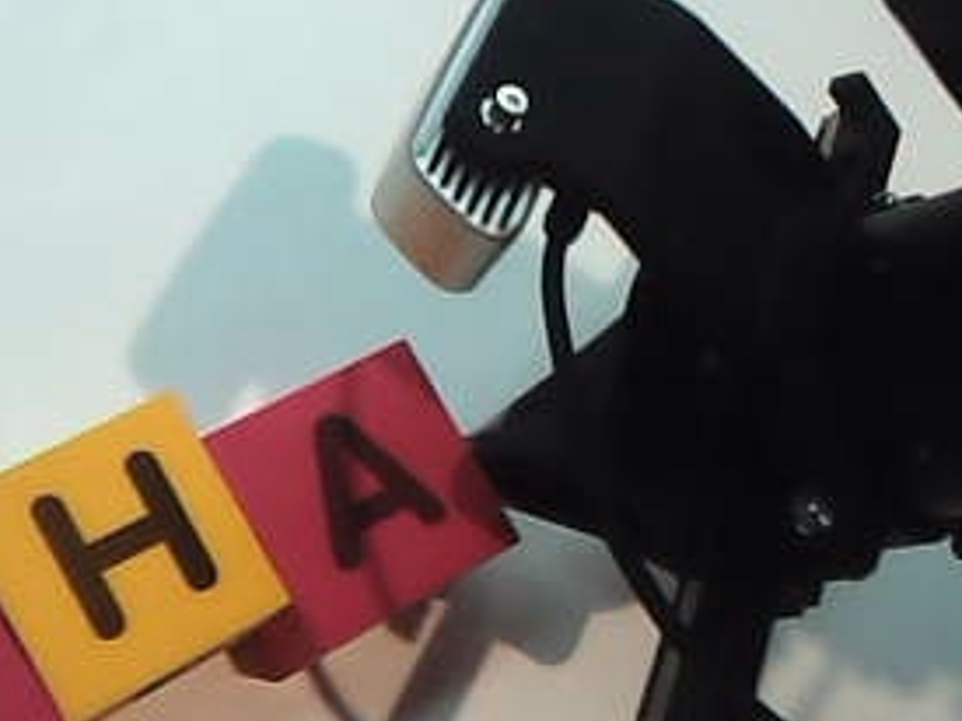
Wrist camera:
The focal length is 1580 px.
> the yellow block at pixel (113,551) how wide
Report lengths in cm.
4.9 cm
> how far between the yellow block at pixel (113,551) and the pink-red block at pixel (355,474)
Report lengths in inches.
2.0 in
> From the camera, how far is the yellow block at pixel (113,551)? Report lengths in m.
0.311 m
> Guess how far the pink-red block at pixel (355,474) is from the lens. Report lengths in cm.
33.1 cm
